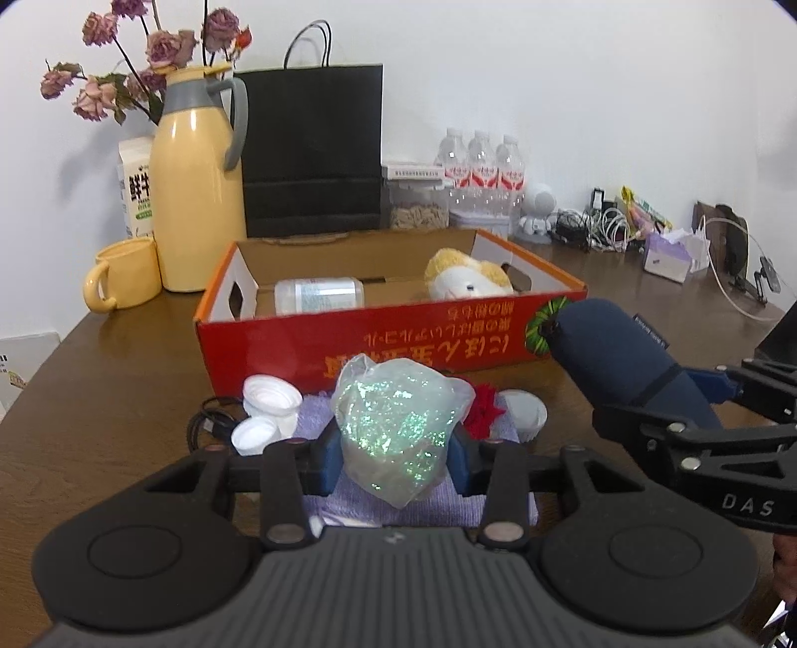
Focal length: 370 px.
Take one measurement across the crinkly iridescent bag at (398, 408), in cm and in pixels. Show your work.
Actual size ~ 5.5 cm
Endpoints: (368, 493), (415, 362)
Size in the image = sqrt((415 - 368)**2 + (493 - 362)**2) = 139 px
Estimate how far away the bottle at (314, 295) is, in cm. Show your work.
Actual size ~ 8.3 cm
Endpoints: (274, 298), (363, 292)
Size in the image = sqrt((363 - 274)**2 + (298 - 292)**2) = 89 px
Depth = focal length * actual size / size in the image = 370 * 8.3 / 89 = 34.5 cm
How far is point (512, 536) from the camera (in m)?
0.058
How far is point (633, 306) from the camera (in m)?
0.467
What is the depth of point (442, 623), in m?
0.039
